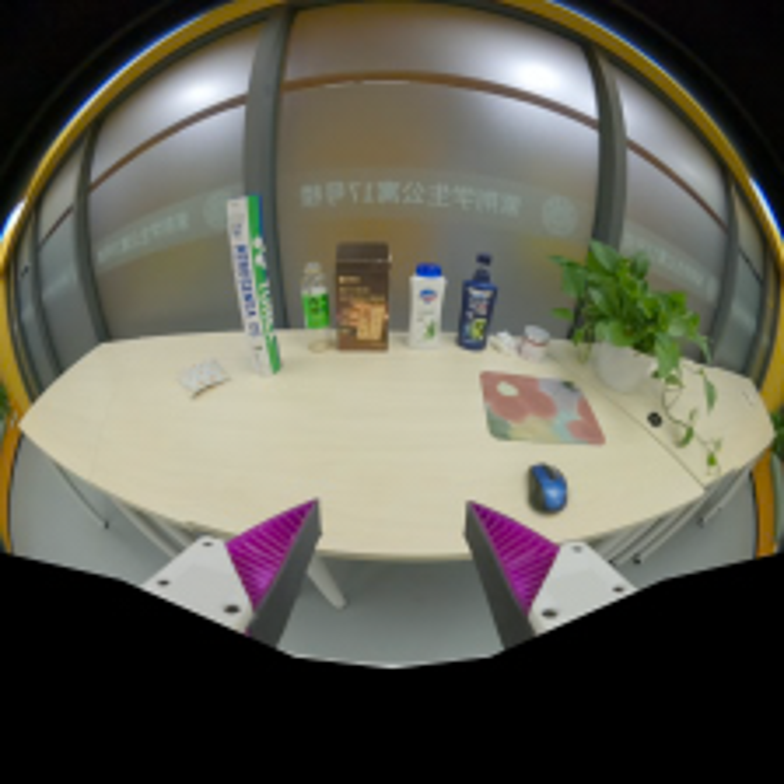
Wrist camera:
Question: If you scanned the image starting at its left edge, which would you reach last, the dark bottle located at (477, 302) or the leafy green plant? Format: JSON
Answer: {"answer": "the leafy green plant"}

Question: To start with the rightmost of the two items in the image, which should the arm pick up, the leafy green plant or the small green bottle located at (313, 306)? Format: JSON
Answer: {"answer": "the leafy green plant"}

Question: Two claims: the small green bottle located at (313, 306) is to the left of the dark bottle located at (477, 302), or the small green bottle located at (313, 306) is to the right of the dark bottle located at (477, 302), from the camera's view. Which direction appears in the true claim: right or left? Format: JSON
Answer: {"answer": "left"}

Question: Is the list [the tall green-and-white tube, the mouse] already sorted by image x from smallest to largest, with x growing rightward? Format: JSON
Answer: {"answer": "yes"}

Question: Taking x to grow rightward, would the offset dx = x_object - x_centre for the mouse be negative or positive? Format: JSON
Answer: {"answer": "positive"}

Question: Moving at the same steady speed straight from the camera, which could the gripper reach last, the small green bottle located at (313, 306) or the mouse? Format: JSON
Answer: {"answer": "the small green bottle"}

